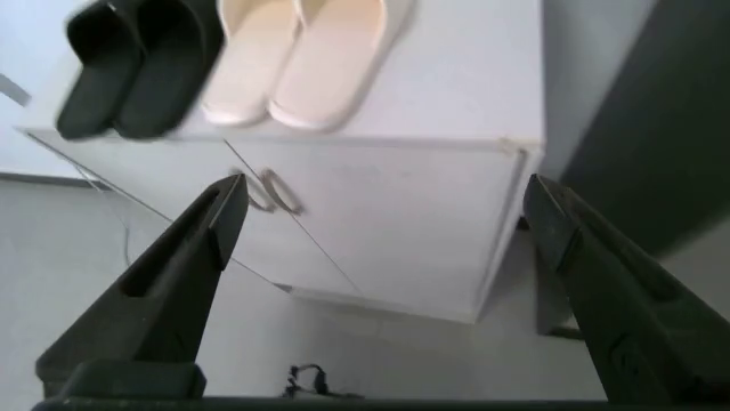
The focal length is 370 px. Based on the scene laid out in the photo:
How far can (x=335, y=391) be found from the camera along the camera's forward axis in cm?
88.5

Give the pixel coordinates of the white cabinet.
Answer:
[399, 211]

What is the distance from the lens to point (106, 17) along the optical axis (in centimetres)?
48.7

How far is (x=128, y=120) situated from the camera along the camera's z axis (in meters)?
0.44

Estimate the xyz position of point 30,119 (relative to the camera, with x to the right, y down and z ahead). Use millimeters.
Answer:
(-430, -110, 476)

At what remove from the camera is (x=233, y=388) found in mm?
941

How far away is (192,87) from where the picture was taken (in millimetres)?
436

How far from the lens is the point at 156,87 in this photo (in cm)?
44.6

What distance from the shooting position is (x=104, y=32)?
50.0 cm

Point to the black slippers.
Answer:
(137, 57)

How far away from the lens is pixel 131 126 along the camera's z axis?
1.412 ft

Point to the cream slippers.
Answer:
(301, 51)
